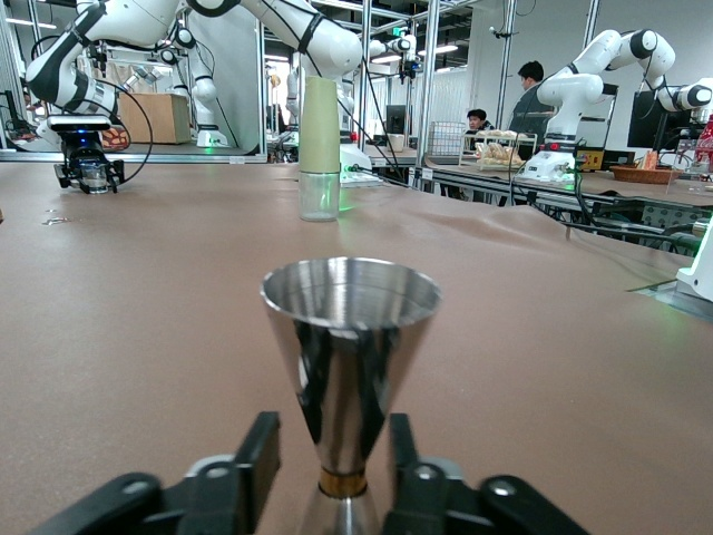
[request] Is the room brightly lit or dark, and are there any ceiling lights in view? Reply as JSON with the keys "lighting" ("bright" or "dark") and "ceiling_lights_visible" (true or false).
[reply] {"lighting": "bright", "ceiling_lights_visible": true}
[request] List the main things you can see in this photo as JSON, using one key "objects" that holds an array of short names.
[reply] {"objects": ["metal double-ended cup", "black gripper fingers", "brown-covered table", "pale green and clear cylinder", "white robot arms", "cardboard box", "wire rack", "people", "cables", "metal frame"]}
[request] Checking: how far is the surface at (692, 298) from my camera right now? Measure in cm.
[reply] around 45.6 cm
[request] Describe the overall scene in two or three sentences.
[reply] A shiny metal double-ended cup stands between two black gripper fingers over a brown-covered table, with a pale green and clear cylindrical object farther back. Several white robot arms are mounted around the workspace, which has metal framing and cables. Two people are visible in the background on the right.
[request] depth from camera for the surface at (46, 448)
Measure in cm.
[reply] around 21.1 cm
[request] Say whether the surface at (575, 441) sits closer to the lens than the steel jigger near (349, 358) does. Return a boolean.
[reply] false
